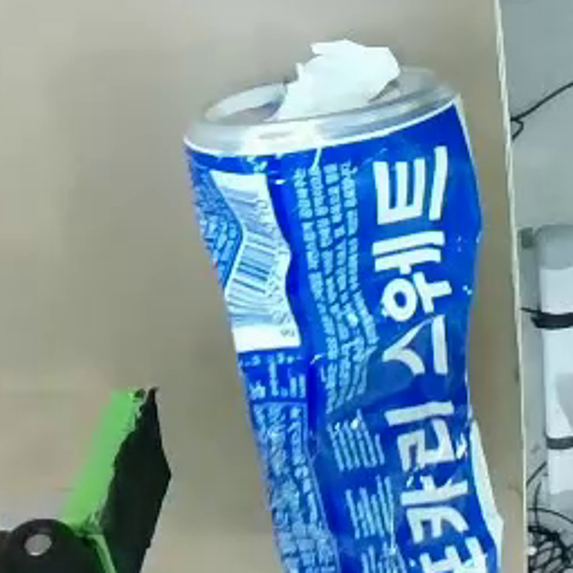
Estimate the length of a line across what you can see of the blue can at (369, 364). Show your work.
True size ≈ 4.3 cm
Endpoints: (245, 389), (466, 345)
Size in the image = √((466 − 245)² + (389 − 345)²) = 225 px
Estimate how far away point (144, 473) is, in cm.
12.7
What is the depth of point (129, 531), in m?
0.114
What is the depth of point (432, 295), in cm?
14.5
